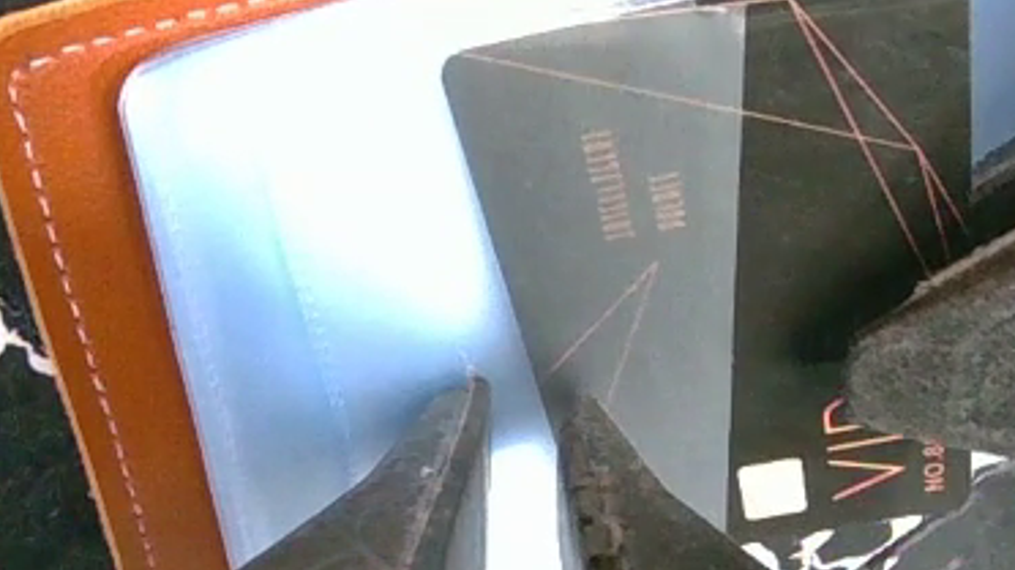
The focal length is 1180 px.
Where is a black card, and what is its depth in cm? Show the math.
Location: (718, 148)
Edge pixels: (519, 318), (959, 226)
Apparent span = √((959 − 519)² + (318 − 226)²) = 450 px
Actual span ≈ 5.3 cm
Distance from the camera = focal length × actual span / apparent span = 1180 × 5.3 / 450 = 13.9 cm
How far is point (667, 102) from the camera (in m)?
0.13
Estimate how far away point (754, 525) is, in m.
0.16
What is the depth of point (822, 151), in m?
0.13
